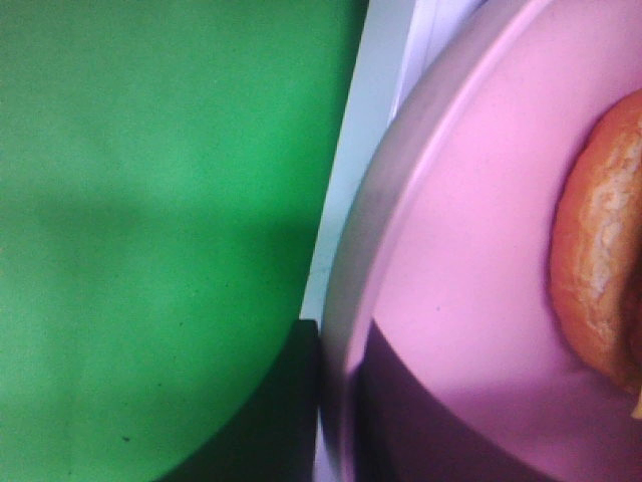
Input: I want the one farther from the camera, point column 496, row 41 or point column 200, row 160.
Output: point column 200, row 160
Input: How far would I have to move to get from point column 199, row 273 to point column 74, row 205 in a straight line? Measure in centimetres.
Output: 4.8 cm
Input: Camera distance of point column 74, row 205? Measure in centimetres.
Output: 16.3 cm
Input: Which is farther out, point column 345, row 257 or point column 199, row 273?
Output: point column 199, row 273
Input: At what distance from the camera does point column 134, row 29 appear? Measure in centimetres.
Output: 16.3 cm
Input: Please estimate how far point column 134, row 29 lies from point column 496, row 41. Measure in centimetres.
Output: 12.4 cm
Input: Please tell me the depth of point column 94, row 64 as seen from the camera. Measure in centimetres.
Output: 15.9 cm
